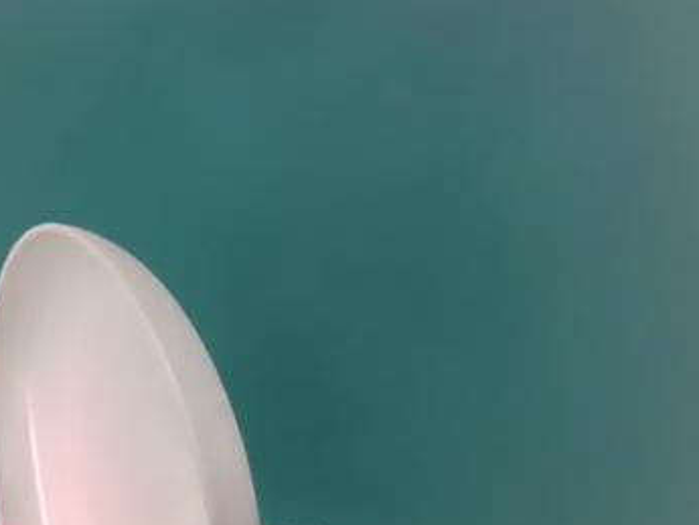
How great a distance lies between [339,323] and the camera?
1.693 ft

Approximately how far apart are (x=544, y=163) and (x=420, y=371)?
0.139m

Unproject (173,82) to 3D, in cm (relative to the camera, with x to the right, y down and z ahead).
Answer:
(-10.2, -10.4, 52.9)

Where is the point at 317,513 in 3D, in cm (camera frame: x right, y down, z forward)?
(-1.7, 13.8, 49.7)

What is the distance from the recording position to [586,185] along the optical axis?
0.542 meters

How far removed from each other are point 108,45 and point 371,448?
0.276 meters

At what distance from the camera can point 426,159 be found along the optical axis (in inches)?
21.09

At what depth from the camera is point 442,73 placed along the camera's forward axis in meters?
0.545

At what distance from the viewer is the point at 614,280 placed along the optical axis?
535 mm

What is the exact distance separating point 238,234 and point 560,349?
0.192 m

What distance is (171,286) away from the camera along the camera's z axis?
0.511m

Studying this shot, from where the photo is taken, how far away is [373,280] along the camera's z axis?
0.522m

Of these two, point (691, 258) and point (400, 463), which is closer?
point (400, 463)

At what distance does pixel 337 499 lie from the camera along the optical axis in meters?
0.500

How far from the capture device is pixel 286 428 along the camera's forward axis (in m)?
0.504

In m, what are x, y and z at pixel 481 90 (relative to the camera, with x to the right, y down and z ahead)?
(0.075, -0.099, 0.545)

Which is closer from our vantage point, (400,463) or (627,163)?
(400,463)

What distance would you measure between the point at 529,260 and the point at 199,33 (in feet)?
0.756

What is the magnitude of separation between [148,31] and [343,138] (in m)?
0.130

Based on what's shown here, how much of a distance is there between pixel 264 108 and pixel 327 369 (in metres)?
0.155
